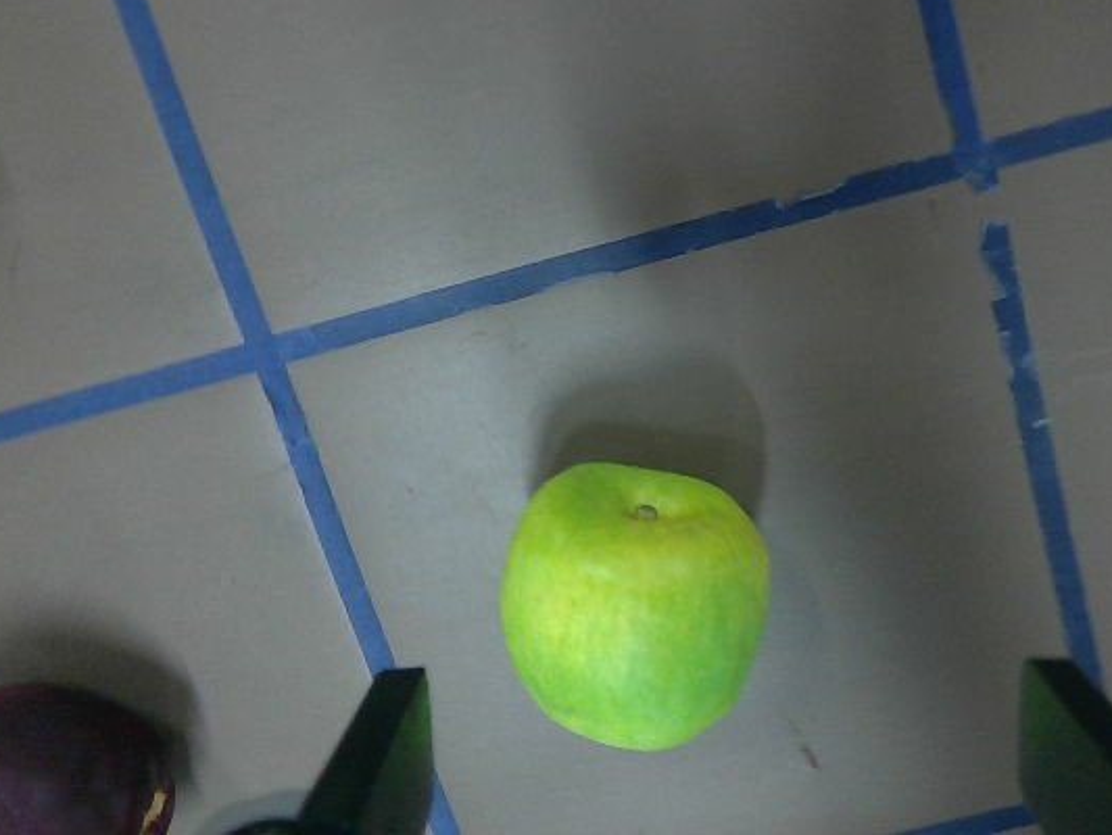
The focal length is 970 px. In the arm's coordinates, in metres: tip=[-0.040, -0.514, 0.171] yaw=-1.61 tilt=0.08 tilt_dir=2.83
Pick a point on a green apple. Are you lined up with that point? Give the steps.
Green apple: at (635, 575)
Spot straight below the gripper: (695, 417)
Error right in the picture ≈ -0.018 m
Error up in the picture ≈ -0.024 m
Picture right, in the arm's axes = (cos(yaw), sin(yaw)) = (cos(-1.61), sin(-1.61)) = (-0.039, -0.999)
Picture up, in the arm's axes = (-sin(yaw), cos(yaw)) = (0.999, -0.039)
Move = error right × picture right + error up × picture up = -0.018 × (-0.039, -0.999) + (-0.024) × (0.999, -0.039) = (-0.023, 0.019) m
Goal = tip + move = (-0.040, -0.514) + (-0.023, 0.019) = (-0.063, -0.495) m
Distance to move = √((-0.023)² + 0.019²) = 0.030 m
Lined up (within 0.02 m)? 0.030 ≥ 0.02, so no
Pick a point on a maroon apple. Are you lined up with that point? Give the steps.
Maroon apple: at (65, 762)
Spot straight below the gripper: (695, 417)
Error right in the picture ≈ -0.204 m
Error up in the picture ≈ -0.102 m
Picture right, in the arm's axes = (cos(yaw), sin(yaw)) = (cos(-1.61), sin(-1.61)) = (-0.039, -0.999)
Picture up, in the arm's axes = (-sin(yaw), cos(yaw)) = (0.999, -0.039)
Move = error right × picture right + error up × picture up = -0.204 × (-0.039, -0.999) + (-0.102) × (0.999, -0.039) = (-0.094, 0.208) m
Goal = tip + move = (-0.040, -0.514) + (-0.094, 0.208) = (-0.134, -0.306) m
Distance to move = √((-0.094)² + 0.208²) = 0.228 m
Lined up (within 0.02 m)? 0.228 ≥ 0.02, so no
